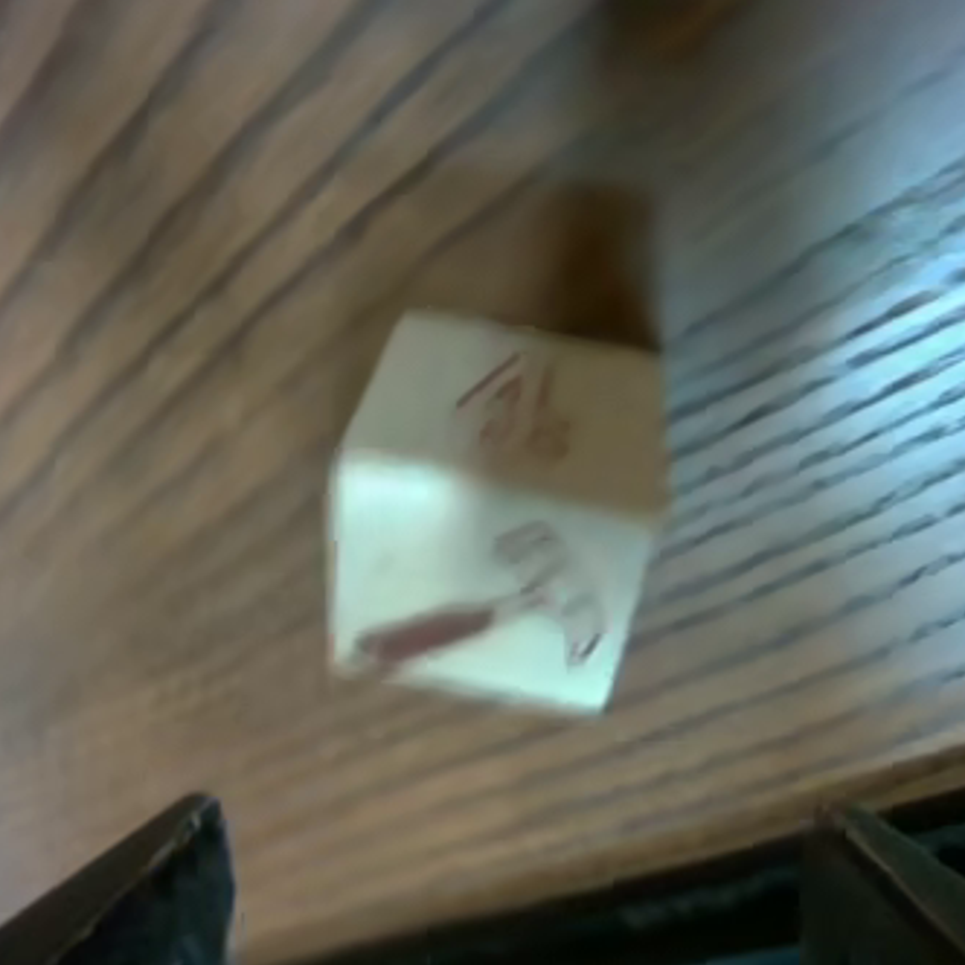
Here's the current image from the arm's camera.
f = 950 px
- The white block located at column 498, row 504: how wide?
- 3.1 centimeters
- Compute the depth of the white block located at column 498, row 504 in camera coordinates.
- 8.8 centimeters
